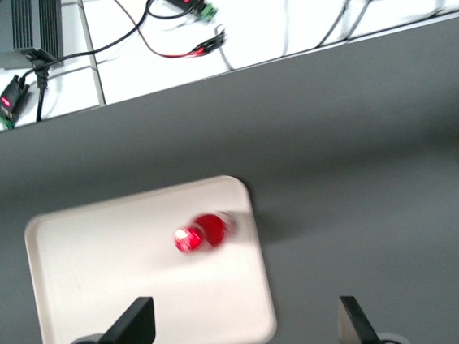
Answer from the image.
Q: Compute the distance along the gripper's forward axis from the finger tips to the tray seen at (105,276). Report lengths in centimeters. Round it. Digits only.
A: 34
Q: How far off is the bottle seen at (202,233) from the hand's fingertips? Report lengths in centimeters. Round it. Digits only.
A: 26
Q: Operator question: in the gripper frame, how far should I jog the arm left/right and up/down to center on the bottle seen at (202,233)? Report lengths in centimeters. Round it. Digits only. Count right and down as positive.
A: [-7, 3]
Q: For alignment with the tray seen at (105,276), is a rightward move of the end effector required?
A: no
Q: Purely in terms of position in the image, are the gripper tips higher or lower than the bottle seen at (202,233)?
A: lower
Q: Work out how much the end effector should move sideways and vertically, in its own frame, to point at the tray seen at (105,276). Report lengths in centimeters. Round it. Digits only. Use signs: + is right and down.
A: [-25, 12]
